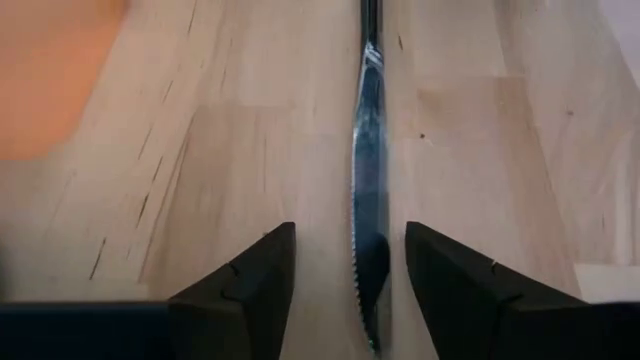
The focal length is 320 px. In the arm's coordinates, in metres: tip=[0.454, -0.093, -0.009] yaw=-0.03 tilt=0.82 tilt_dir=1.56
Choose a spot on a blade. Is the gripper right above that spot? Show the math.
Blade: at (370, 194)
Going straight down, the gripper lands at: (352, 239)
Gap right in the picture ~ 0.006 m
Gap up in the picture ~ 0.012 m
Picture right, in the arm's axes = (cos(yaw), sin(yaw)) = (cos(-0.03), sin(-0.03)) = (1.000, -0.030)
Picture up, in the arm's axes = (-sin(yaw), cos(yaw)) = (0.030, 1.000)
Move = gap right * picture right + gap up * picture up = 0.006 * (1.000, -0.030) + 0.012 * (0.030, 1.000) = (0.006, 0.012) m
Target = tip + move = (0.454, -0.093) + (0.006, 0.012) = (0.460, -0.081) m
Length of the move = sqrt(0.006**2 + 0.012**2) = 0.013 m
Lined up (within 0.02 m)? 0.013 < 0.02, so yes
